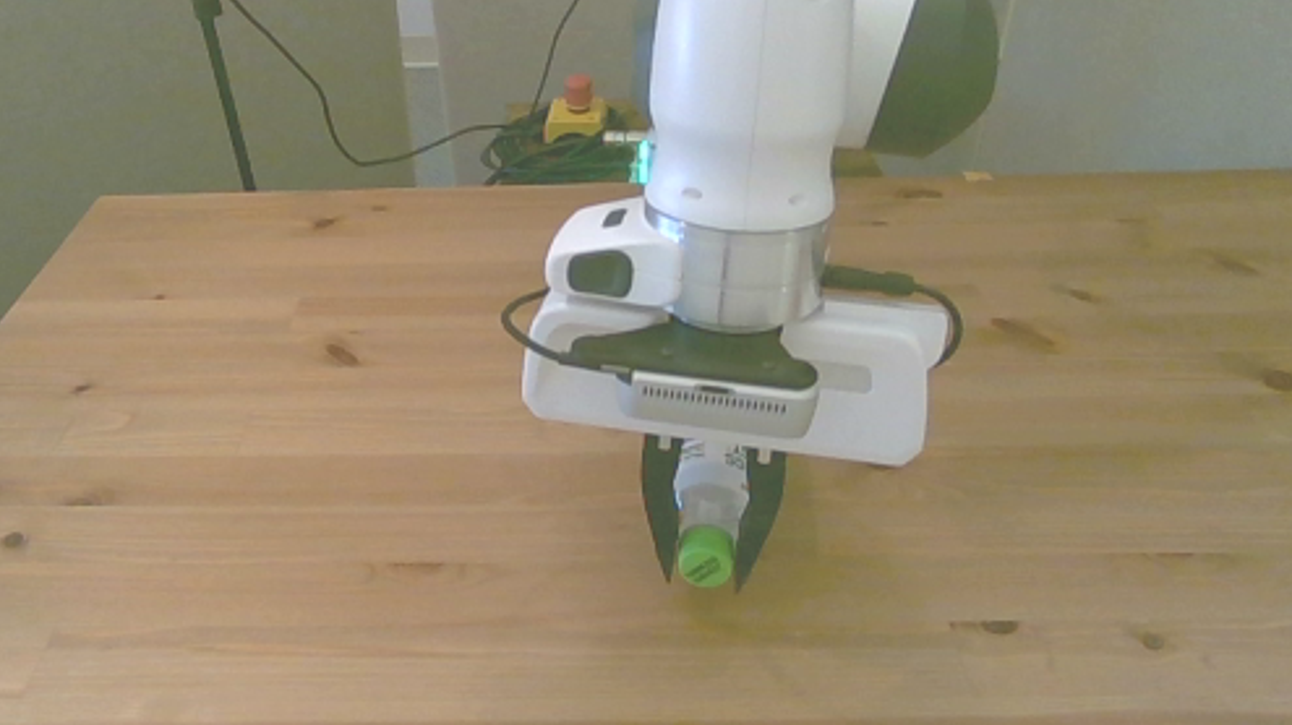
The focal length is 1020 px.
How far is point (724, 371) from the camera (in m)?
0.50
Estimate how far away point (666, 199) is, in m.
0.46
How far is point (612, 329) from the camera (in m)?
0.51
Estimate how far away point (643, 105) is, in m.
0.50
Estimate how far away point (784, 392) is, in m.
0.50
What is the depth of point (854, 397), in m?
0.49
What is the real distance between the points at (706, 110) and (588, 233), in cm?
9.6
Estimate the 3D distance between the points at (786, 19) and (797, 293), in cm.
12.5
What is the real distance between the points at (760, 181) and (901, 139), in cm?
11.7
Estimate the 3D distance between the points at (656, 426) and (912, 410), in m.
0.12
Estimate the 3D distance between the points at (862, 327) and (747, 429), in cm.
7.8
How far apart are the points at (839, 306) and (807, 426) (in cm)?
6.2
